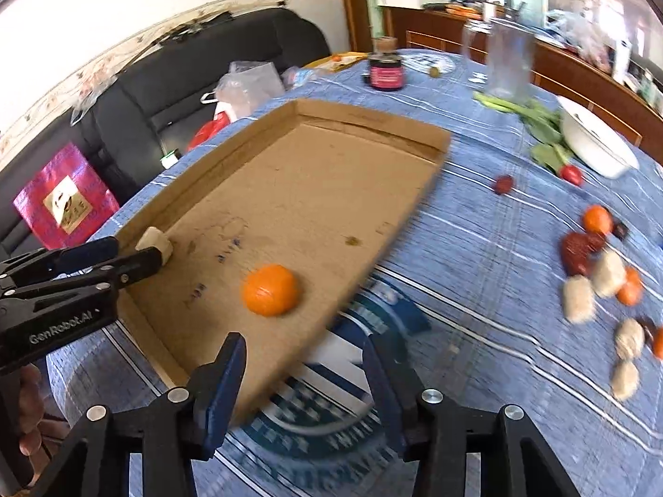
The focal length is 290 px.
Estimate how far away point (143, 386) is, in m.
0.18
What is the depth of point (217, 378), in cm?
8.4
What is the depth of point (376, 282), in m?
0.20
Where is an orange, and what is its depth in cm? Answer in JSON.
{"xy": [269, 288], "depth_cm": 17.9}
